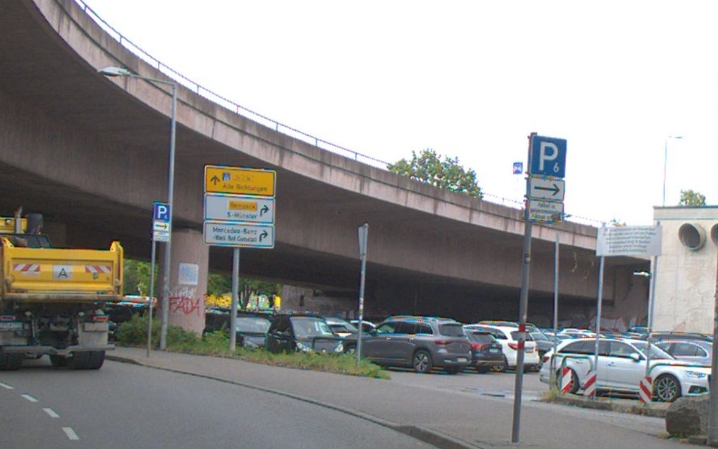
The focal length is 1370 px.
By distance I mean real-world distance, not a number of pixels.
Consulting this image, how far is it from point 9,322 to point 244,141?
2258 cm

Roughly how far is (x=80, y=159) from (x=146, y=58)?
577 centimetres

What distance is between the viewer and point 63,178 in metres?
47.4

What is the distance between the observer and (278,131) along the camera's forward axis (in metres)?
53.7

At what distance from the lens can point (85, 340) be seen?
1170 inches

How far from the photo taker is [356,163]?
192 ft

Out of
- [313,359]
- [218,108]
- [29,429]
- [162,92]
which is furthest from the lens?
[218,108]

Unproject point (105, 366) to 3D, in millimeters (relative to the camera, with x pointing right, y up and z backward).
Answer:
(-5539, -2978, -30236)

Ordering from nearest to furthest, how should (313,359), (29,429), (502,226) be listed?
(29,429), (313,359), (502,226)

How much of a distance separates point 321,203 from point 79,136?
15.9 metres

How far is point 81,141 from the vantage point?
48.6 meters

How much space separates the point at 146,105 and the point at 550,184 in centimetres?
3069

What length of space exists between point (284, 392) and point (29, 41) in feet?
55.0

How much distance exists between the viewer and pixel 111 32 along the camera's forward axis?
136 ft

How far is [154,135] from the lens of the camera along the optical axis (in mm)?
48498

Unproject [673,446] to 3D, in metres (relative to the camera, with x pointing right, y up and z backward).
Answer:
(3.56, -2.40, -15.20)

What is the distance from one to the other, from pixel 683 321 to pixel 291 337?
25.9 metres

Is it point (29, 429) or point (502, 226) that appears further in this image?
point (502, 226)

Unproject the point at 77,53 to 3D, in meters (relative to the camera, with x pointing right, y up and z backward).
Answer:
(-7.67, 4.41, -38.33)

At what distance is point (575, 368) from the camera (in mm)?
33607

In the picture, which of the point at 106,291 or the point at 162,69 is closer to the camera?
the point at 106,291

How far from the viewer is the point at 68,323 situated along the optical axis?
29697 millimetres

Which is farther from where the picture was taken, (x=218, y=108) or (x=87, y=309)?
(x=218, y=108)
